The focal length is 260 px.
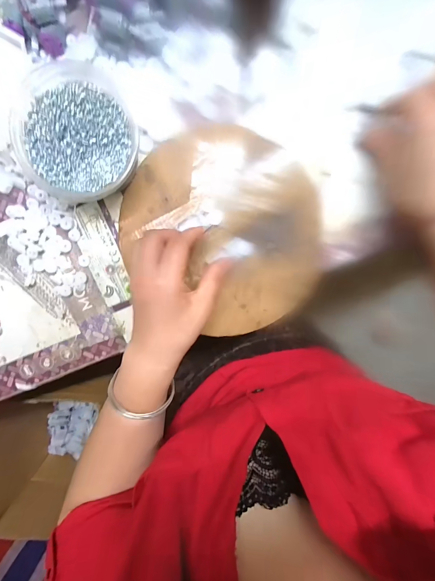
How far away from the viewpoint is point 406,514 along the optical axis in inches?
5.69

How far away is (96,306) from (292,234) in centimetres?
24.0

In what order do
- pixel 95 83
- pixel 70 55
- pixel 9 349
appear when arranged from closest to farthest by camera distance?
pixel 95 83
pixel 70 55
pixel 9 349

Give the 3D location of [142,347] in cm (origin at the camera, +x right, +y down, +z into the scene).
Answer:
(-7.0, 5.3, 24.3)

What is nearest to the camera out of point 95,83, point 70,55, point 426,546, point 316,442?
point 426,546

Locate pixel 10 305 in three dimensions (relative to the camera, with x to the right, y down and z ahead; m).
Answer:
(-0.234, 0.018, 0.296)

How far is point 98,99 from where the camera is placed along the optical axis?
9.39 inches

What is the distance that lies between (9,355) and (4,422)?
270mm

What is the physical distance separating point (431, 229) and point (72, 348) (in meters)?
0.423

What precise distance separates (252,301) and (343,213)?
148 mm

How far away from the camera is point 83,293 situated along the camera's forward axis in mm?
300

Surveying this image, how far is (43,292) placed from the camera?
11.70 inches

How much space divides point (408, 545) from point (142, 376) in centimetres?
21.2

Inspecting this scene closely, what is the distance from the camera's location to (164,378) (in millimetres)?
252

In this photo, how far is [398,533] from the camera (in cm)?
14.1

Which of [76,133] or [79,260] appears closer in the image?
[76,133]

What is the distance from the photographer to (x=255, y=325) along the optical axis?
0.311 m

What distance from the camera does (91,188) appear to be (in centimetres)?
24.6

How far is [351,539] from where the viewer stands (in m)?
0.146

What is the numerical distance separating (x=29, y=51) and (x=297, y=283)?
0.356m

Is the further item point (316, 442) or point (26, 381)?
point (26, 381)

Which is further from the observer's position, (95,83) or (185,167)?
(185,167)

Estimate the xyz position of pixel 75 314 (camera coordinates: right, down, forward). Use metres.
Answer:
(-0.164, 0.028, 0.302)
